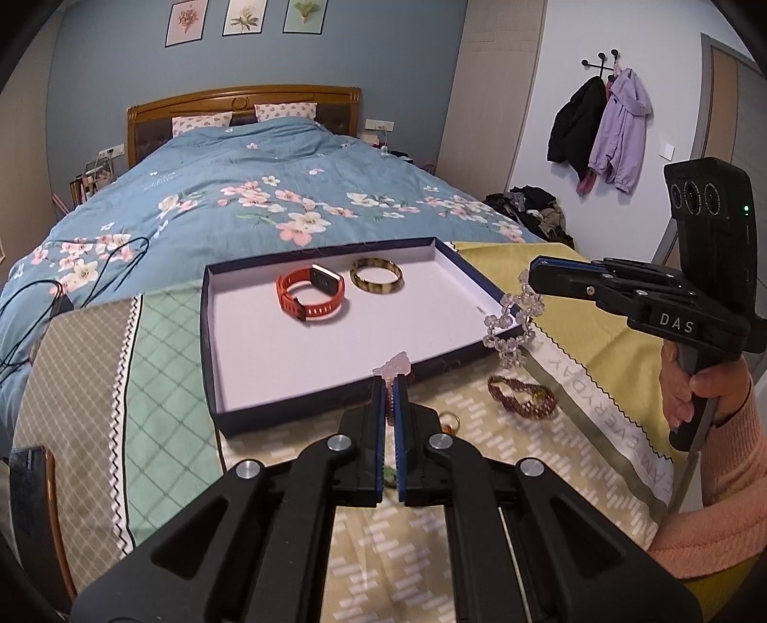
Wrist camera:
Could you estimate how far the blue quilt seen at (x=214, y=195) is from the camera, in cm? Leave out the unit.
61.0
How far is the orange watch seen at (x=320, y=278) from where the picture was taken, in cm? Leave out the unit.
30.4
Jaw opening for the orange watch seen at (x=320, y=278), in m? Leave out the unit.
0.067
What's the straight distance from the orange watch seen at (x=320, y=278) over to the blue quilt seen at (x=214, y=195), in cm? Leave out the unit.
53.7
